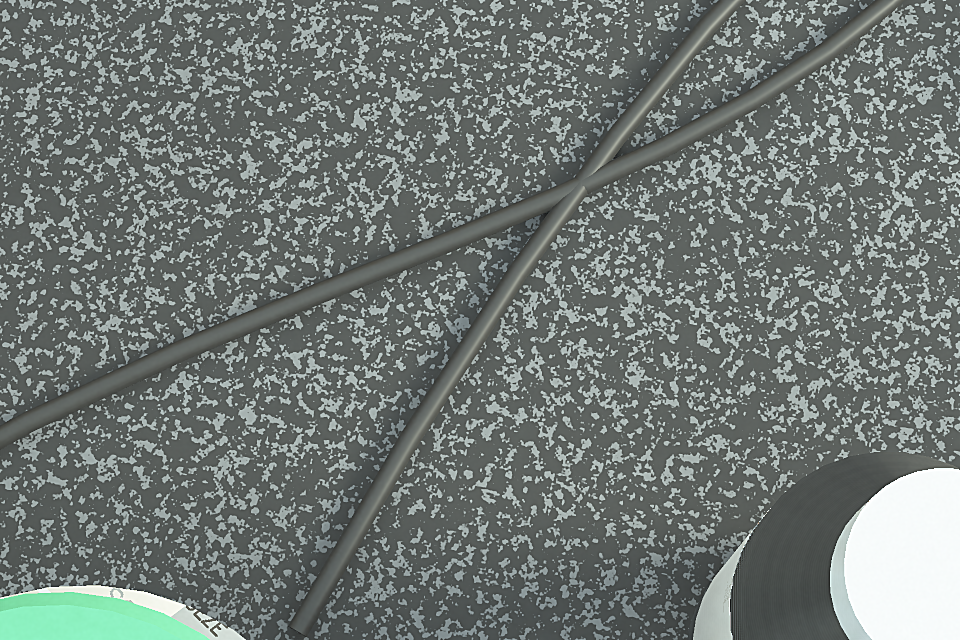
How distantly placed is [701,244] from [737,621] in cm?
12.7

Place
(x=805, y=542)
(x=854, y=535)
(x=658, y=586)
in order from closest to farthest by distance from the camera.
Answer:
1. (x=854, y=535)
2. (x=805, y=542)
3. (x=658, y=586)

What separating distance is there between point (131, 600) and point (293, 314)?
14.8cm

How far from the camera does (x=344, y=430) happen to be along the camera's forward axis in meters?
0.44

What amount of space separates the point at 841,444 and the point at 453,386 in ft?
0.27

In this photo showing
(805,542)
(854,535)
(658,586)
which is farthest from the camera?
(658,586)

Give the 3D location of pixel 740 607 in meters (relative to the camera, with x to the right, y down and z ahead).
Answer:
(0.042, 0.046, 0.341)

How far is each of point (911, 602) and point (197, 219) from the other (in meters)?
0.21

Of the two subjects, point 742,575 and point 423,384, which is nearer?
point 742,575

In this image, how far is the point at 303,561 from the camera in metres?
0.44

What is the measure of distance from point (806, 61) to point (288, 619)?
0.534ft

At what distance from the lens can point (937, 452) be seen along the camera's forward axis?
17.38 inches

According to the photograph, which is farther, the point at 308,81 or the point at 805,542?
the point at 308,81

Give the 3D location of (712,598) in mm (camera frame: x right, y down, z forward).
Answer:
(43, 51, 389)

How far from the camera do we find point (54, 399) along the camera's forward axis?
0.44 meters

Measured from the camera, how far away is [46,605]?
0.940 feet

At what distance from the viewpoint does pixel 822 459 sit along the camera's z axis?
17.37 inches

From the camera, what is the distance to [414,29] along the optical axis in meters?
0.47

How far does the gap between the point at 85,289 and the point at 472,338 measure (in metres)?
0.08

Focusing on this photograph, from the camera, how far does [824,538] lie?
12.79 inches

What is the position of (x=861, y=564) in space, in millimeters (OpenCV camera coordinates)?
(55, 35, 302)

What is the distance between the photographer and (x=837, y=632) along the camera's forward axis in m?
0.32
